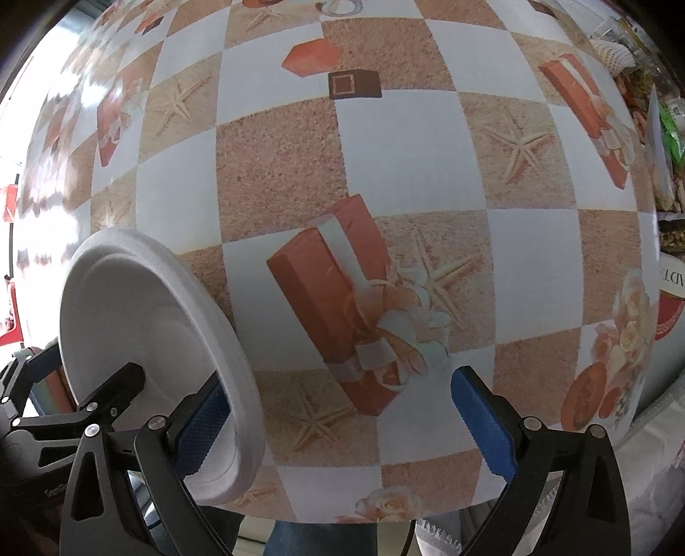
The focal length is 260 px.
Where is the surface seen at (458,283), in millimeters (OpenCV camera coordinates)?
(51, -4, 114)

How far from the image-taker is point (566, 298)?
0.354ft

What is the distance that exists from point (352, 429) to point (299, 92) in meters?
0.179

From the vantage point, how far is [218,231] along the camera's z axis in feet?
0.394

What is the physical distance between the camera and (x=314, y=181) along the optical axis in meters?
0.113

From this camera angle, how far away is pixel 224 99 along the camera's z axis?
0.359 ft

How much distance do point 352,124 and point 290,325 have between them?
0.100 meters

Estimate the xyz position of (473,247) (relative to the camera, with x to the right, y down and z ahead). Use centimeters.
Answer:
(5.8, -2.1, 11.1)

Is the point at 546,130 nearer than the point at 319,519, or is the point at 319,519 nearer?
the point at 546,130

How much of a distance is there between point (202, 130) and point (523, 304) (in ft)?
0.641

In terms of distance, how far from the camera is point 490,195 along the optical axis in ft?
0.348

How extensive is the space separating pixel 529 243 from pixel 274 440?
17.4 centimetres

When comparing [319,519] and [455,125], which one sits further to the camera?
[319,519]

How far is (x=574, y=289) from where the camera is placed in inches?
4.20

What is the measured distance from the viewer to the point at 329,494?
0.137 m

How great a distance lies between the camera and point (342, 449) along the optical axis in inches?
5.15

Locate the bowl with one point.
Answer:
[129,300]
